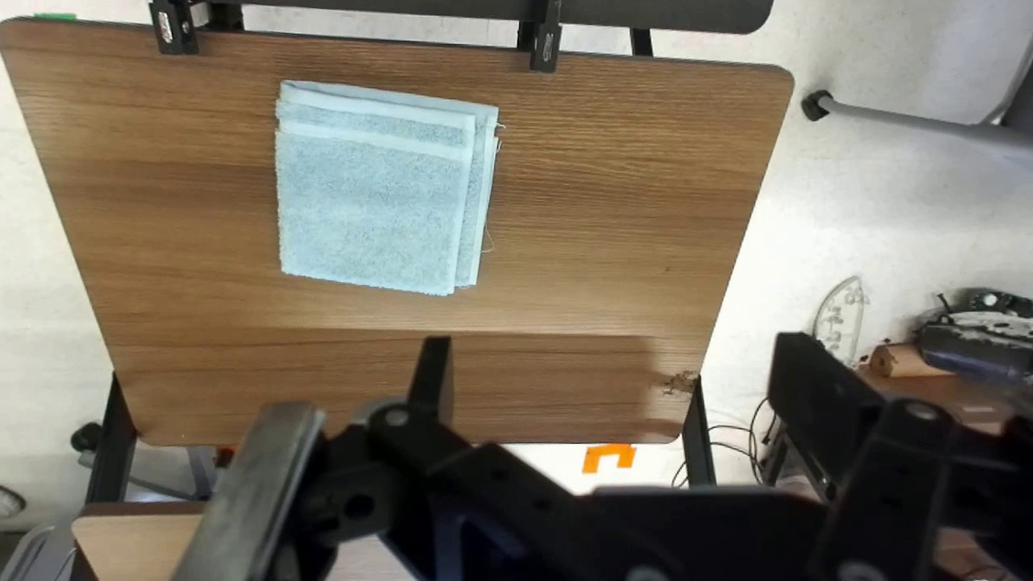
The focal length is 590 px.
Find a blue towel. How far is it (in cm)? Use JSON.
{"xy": [375, 194], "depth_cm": 49.5}
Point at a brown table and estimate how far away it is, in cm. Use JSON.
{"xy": [589, 202], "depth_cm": 53.1}
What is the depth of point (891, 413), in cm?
10.9
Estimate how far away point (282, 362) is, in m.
0.61
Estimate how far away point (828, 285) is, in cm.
147.0
